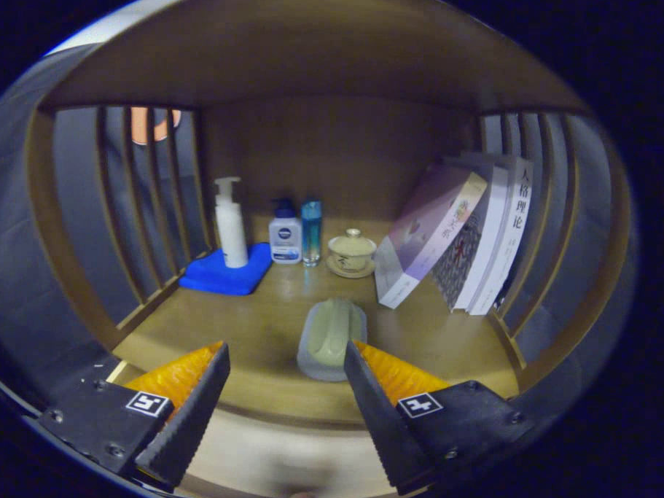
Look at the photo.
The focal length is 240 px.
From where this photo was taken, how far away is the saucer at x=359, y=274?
approx. 396 mm

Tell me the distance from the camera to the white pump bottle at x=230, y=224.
approx. 369 mm

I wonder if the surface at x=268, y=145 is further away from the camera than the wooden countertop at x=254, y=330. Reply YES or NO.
YES

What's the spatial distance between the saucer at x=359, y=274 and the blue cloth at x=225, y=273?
approx. 225 mm

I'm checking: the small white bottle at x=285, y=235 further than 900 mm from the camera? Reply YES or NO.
NO

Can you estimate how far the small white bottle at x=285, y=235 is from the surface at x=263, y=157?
approx. 171 mm

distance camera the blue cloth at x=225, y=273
approx. 355 mm

